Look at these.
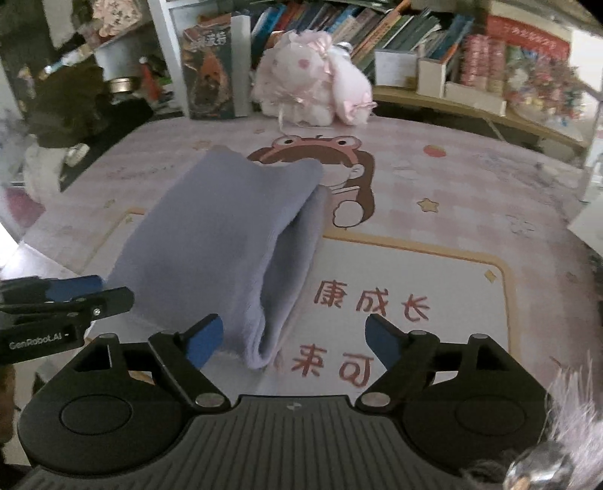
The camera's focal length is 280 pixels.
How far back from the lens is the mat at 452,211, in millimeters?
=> about 284 mm
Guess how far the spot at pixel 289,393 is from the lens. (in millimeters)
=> about 188 mm
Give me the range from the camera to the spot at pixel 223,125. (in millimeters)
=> about 534 mm
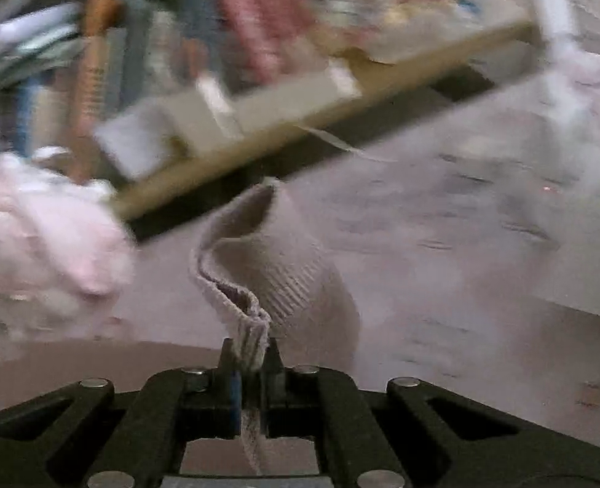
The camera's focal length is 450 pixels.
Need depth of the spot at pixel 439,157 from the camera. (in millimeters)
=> about 361 mm
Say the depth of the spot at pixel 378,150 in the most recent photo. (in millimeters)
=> about 407 mm
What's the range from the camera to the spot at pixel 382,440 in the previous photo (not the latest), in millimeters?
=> about 43 mm
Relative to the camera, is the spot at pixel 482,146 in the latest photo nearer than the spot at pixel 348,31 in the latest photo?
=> yes
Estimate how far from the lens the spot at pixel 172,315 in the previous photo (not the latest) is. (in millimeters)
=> about 201 mm
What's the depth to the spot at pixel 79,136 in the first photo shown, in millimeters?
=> about 560 mm
